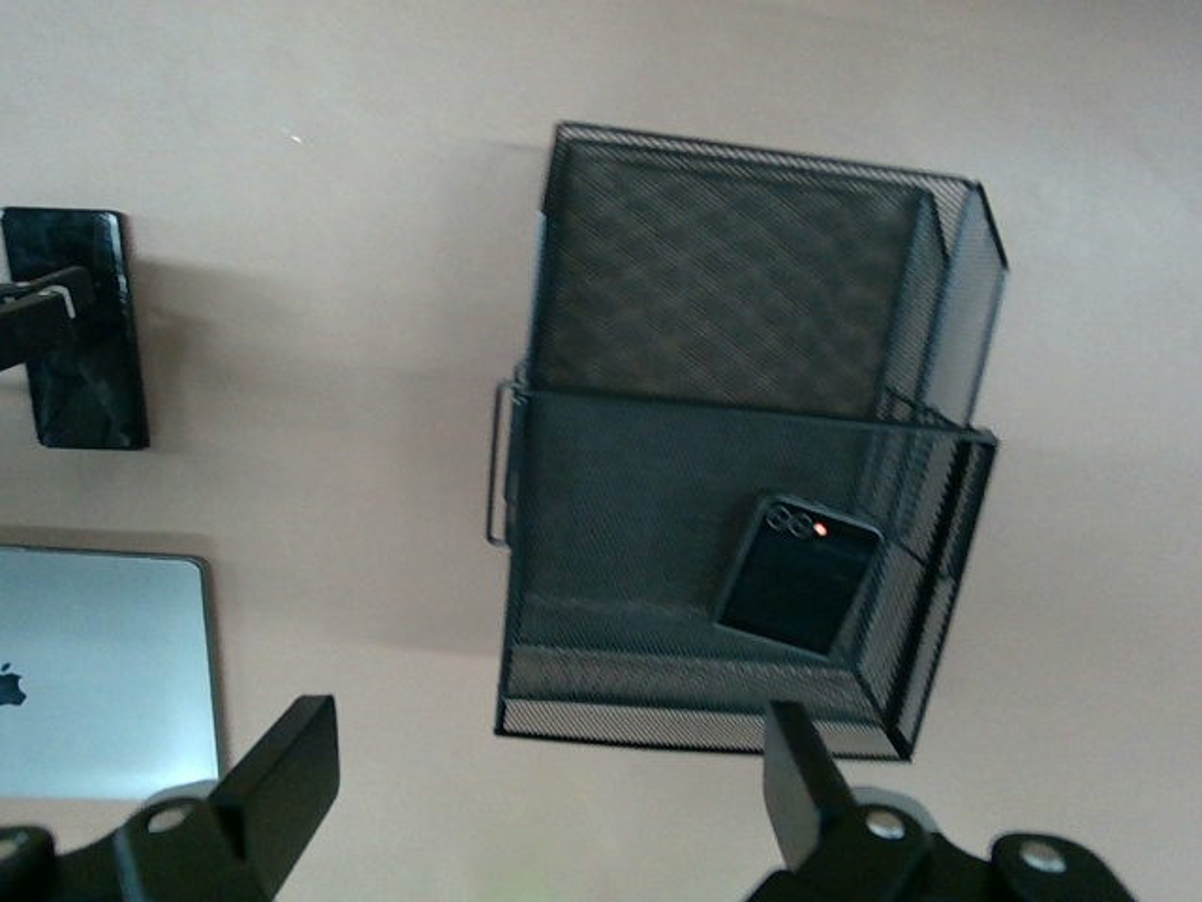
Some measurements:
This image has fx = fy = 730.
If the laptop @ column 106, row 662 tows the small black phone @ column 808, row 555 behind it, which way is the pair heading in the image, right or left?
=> left
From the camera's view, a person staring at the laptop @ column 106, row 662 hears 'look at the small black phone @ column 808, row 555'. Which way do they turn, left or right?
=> right
